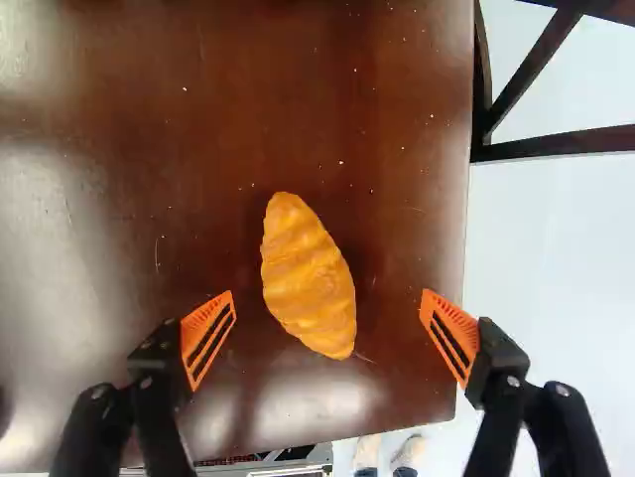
Give me the difference in range between pixel x=304, y=416 and the croissant at pixel x=307, y=277, the first being farther. Reply in plain English.
My estimate is 7.7 centimetres.
What's the range from the camera to pixel x=347, y=131? Reply in plain English.
I'd say 17.9 centimetres.
Is it pixel x=589, y=313 or pixel x=138, y=314 that's farther from the camera? Reply in plain English.
The more distant is pixel x=589, y=313.
From the camera's point of view, is pixel x=506, y=27 more than 42 centimetres away?
Yes
If you measured straight from pixel x=138, y=314 to the croissant at pixel x=307, y=277 with a ruler, what would you get? Reply in plain English.
Around 15.3 centimetres, point to point.
